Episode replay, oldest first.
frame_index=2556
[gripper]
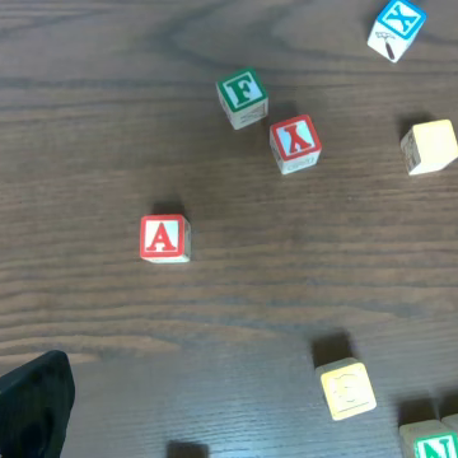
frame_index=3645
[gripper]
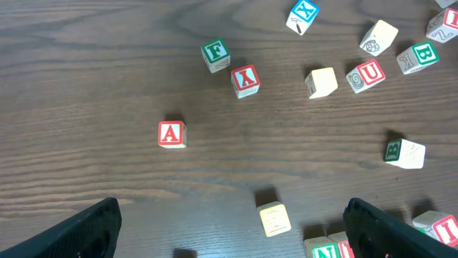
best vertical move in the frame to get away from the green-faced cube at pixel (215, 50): down
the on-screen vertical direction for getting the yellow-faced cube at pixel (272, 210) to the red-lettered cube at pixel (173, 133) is up
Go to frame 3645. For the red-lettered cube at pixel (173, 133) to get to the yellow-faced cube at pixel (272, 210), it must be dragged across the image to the right.
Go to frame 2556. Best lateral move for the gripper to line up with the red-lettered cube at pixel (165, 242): left.
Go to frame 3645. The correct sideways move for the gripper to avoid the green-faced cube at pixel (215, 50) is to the right.
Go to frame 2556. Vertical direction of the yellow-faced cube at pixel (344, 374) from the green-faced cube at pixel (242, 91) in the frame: down
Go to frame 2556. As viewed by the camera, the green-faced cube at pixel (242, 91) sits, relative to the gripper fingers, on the left.
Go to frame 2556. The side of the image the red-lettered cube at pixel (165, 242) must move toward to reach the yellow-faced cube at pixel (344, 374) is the right.
